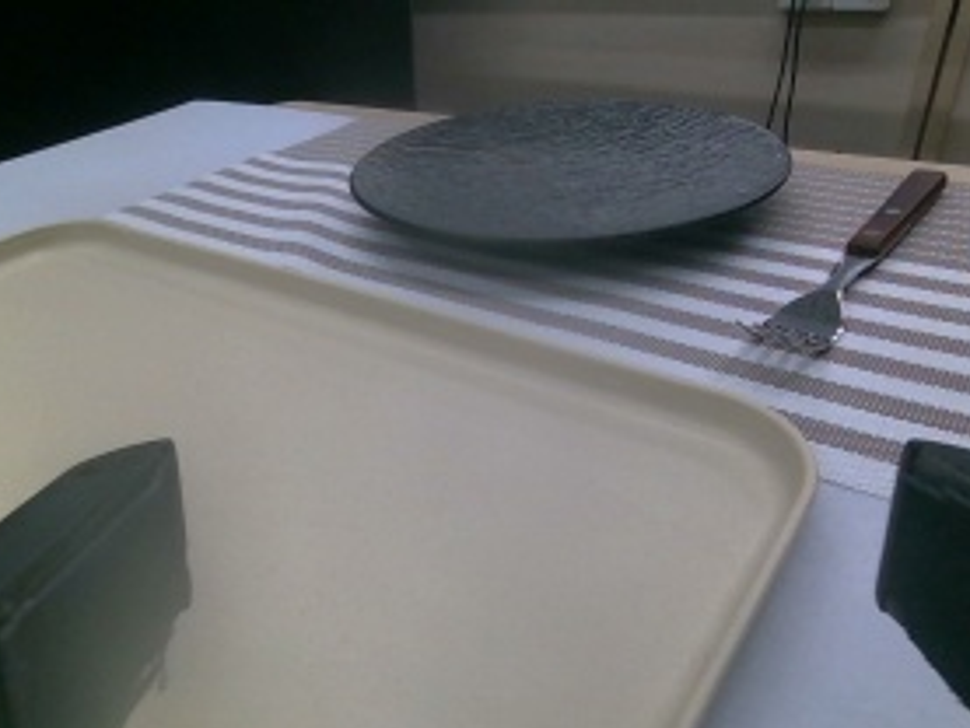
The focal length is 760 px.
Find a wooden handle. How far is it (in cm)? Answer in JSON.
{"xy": [919, 190], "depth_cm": 33.4}
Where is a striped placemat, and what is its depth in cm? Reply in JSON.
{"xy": [964, 365], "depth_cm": 23.6}
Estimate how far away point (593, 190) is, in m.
0.369
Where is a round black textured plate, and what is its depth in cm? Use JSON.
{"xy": [541, 173], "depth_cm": 39.8}
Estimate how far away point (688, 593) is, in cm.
16.7
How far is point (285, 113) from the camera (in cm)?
59.7
